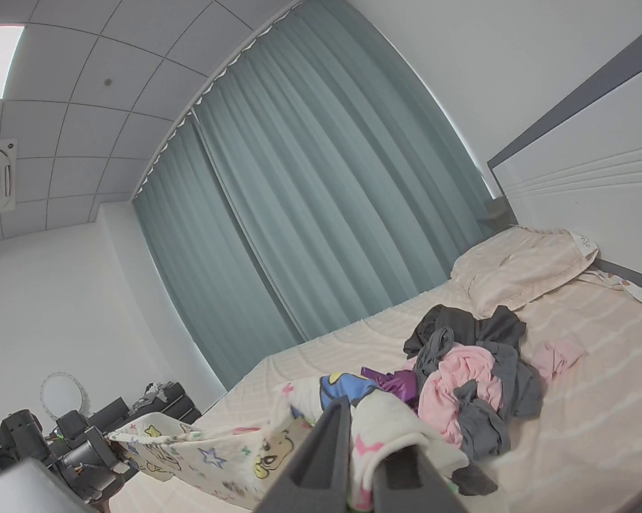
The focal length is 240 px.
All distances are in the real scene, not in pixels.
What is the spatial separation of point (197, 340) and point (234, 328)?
75.9 cm

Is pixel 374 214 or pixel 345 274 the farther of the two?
pixel 345 274

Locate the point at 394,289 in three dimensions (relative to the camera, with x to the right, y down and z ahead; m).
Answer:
(0.503, 0.228, 1.556)

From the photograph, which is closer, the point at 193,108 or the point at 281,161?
the point at 281,161

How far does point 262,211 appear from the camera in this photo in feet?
6.238

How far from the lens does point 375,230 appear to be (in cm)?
155.2

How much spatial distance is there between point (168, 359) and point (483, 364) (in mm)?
2995

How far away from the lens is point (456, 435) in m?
0.269

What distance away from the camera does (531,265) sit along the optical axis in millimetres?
532

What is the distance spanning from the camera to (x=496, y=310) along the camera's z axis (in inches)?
18.56

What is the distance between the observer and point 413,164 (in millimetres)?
1435

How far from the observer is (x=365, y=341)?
3.340ft

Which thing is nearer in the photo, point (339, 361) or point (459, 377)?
point (459, 377)

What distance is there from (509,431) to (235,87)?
104.46 inches

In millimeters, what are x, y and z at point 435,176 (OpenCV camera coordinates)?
(734, -535, 1399)

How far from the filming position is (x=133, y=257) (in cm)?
253.6

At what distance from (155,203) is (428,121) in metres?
2.943

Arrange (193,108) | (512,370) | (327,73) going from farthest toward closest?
(193,108) > (327,73) > (512,370)

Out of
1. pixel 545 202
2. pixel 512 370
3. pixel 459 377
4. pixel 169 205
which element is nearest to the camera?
pixel 512 370

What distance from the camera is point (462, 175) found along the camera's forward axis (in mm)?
1332

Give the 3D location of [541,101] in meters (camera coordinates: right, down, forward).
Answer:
(0.549, -0.422, 0.390)

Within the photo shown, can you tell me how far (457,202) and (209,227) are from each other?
2.117 metres

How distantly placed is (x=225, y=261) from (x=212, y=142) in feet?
3.663
